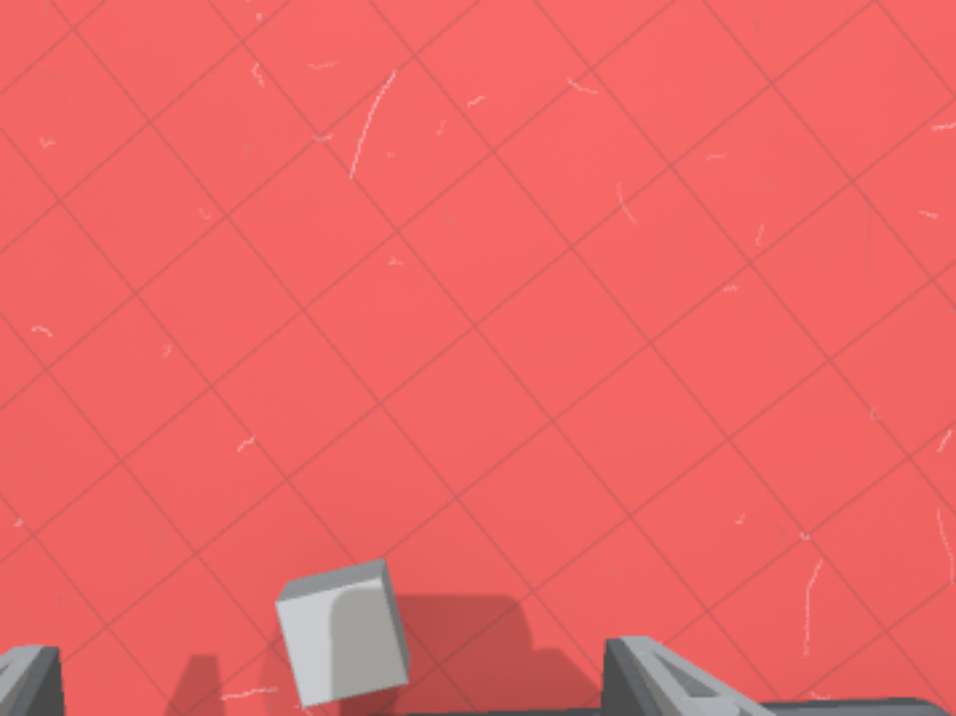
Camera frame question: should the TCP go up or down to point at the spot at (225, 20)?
up
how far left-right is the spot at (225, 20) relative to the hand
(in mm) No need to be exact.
23 to the left
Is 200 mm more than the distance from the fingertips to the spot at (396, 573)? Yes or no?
yes
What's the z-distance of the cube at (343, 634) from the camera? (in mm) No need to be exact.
218
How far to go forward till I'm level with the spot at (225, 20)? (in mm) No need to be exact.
131
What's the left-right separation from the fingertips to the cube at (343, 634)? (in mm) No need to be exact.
2 to the right
